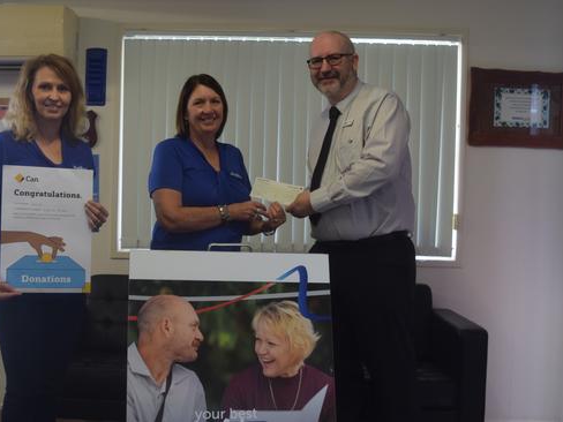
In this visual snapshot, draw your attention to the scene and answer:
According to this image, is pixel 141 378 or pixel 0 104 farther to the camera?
pixel 0 104

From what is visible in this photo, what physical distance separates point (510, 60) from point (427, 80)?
494mm

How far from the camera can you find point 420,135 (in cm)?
320

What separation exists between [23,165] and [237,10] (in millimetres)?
2087

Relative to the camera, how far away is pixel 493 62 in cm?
319

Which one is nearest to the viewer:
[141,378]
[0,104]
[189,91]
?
[141,378]

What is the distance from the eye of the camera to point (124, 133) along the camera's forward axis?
3.16 meters

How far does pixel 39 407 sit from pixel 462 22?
295 cm

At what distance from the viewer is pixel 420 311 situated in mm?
2977

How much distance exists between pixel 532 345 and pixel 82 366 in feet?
8.26

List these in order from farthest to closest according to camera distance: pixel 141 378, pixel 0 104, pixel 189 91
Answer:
pixel 0 104, pixel 189 91, pixel 141 378

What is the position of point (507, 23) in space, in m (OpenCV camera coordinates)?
(1.31, -1.09, 3.20)

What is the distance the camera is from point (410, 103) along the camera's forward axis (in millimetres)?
3190

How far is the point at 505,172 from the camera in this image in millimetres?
3203

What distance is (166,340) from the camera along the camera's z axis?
4.63ft

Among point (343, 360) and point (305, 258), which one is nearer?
point (305, 258)

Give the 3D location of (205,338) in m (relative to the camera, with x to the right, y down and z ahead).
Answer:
(-0.20, 0.34, 1.42)

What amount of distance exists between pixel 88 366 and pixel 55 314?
1.18 metres

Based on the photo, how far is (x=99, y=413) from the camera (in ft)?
8.23

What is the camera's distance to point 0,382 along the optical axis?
10.2 ft

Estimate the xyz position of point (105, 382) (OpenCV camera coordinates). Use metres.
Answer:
(-0.83, 0.81, 2.50)

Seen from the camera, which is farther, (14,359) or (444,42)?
(444,42)

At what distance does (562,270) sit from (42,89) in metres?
2.97
